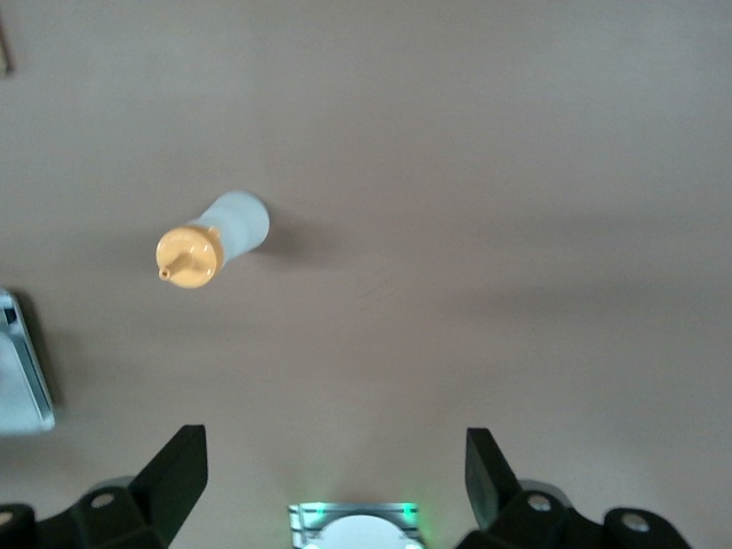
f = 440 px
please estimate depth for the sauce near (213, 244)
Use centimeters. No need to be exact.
37 cm.
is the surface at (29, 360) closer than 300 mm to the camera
no
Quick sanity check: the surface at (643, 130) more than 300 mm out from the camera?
yes
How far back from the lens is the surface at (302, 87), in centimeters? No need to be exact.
It's about 48 cm away.
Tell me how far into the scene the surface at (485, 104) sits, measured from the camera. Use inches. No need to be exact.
I'd estimate 19 in.
